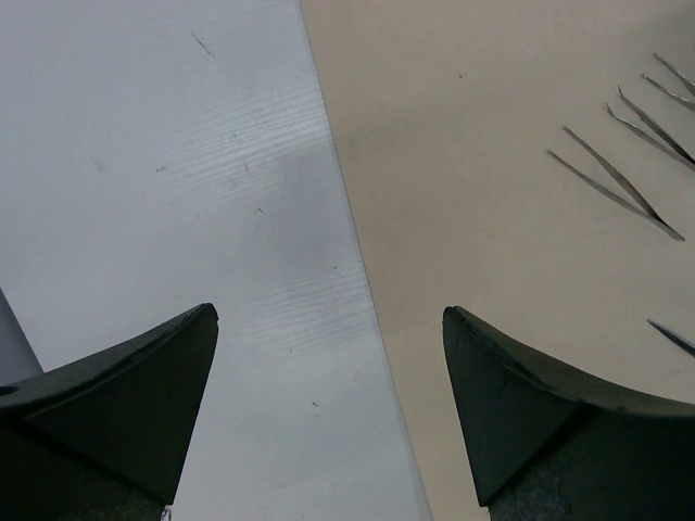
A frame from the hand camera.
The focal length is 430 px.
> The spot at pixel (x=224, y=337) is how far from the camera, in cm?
The camera is 32.7 centimetres from the spot at pixel (x=224, y=337).
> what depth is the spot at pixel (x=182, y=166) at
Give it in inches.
Roughly 11.7 inches.
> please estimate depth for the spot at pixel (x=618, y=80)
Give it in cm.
About 30.9 centimetres.
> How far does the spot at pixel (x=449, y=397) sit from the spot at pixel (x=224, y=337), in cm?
approx 19.0 centimetres
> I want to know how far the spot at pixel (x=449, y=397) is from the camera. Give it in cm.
It's 35.5 centimetres away.
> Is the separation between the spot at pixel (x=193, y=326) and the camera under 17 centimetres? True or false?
True
